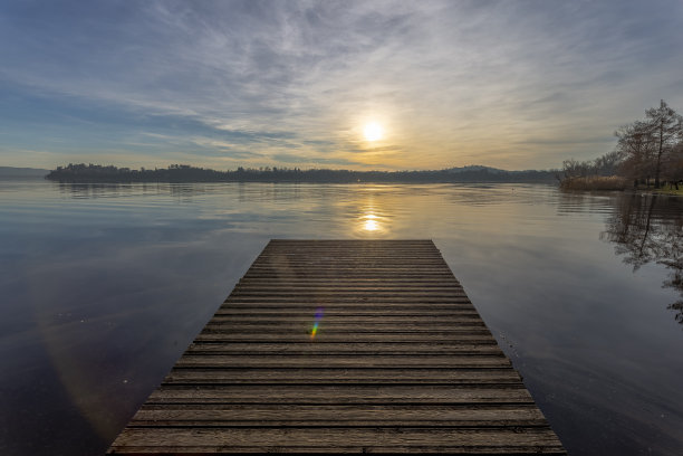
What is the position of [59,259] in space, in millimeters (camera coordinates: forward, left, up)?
(15766, 13554, -1530)

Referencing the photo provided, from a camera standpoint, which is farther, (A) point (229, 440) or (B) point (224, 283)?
(B) point (224, 283)

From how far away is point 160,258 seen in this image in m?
16.2

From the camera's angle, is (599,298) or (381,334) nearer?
(381,334)

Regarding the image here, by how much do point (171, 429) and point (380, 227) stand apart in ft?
71.3

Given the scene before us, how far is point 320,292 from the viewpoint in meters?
9.07

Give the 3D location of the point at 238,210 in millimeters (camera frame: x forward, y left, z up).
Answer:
(36500, 11496, 1926)

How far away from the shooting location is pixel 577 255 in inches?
661

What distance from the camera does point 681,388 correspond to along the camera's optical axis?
20.5 feet

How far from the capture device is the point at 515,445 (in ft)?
13.0

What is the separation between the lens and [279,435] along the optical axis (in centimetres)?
413

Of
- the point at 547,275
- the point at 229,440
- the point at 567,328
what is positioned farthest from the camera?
the point at 547,275

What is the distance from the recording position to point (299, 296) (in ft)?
28.6

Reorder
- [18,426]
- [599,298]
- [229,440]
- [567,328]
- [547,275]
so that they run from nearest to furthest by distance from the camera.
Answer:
[229,440], [18,426], [567,328], [599,298], [547,275]

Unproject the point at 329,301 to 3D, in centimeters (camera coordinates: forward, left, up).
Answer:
(844, 30, -188)

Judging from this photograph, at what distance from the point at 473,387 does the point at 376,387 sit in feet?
4.84

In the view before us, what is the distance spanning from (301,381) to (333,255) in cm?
795

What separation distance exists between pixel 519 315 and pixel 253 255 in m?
12.4

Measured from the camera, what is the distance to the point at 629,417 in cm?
545

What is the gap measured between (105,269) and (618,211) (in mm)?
42984

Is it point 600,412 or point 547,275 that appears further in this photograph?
point 547,275

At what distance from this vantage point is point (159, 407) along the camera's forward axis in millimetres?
4582

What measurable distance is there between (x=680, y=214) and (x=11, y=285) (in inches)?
1856
